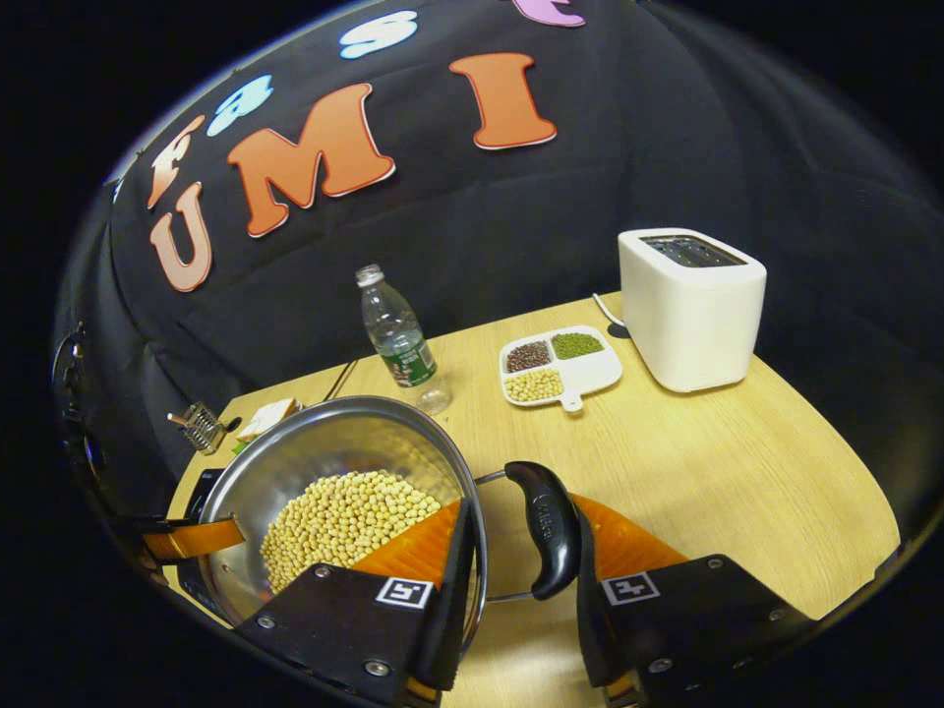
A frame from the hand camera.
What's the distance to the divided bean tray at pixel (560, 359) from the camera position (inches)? Around 16.5 inches
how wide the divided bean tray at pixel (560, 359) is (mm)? Around 158 millimetres
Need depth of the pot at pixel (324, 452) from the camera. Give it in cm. Around 21.5 centimetres
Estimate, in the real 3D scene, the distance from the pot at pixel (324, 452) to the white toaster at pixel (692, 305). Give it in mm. Around 359 millimetres
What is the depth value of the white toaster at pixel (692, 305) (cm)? Around 25.7 centimetres
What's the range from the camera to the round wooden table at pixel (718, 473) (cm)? Around 23.2 centimetres
